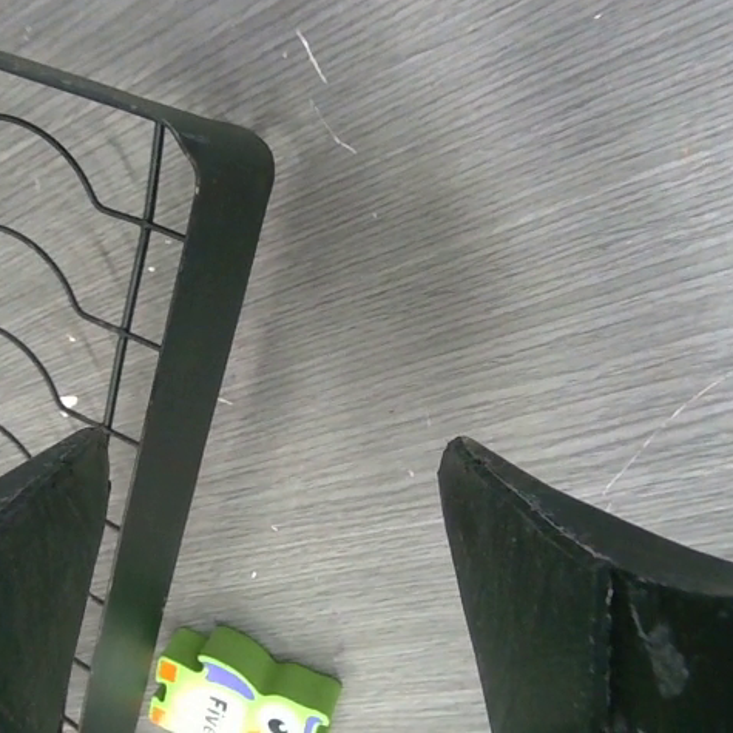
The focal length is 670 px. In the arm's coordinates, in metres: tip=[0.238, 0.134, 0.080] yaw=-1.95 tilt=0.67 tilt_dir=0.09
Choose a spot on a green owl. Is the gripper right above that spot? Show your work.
Green owl: pixel (229, 693)
Where the gripper would land: (353, 367)
Gap right in the picture ≈ -0.040 m
Gap up in the picture ≈ -0.128 m
Picture right, in the arm's axes = (cos(yaw), sin(yaw)) = (cos(-1.95), sin(-1.95)) = (-0.370, -0.929)
Picture up, in the arm's axes = (-sin(yaw), cos(yaw)) = (0.929, -0.370)
Move = gap right × picture right + gap up × picture up = -0.040 × (-0.370, -0.929) + (-0.128) × (0.929, -0.370) = (-0.104, 0.085) m
Target = tip + move = (0.238, 0.134) + (-0.104, 0.085) = (0.134, 0.219) m
Distance to move = √((-0.104)² + 0.085²) = 0.134 m
Lined up (within 0.02 m)? 0.134 ≥ 0.02, so no
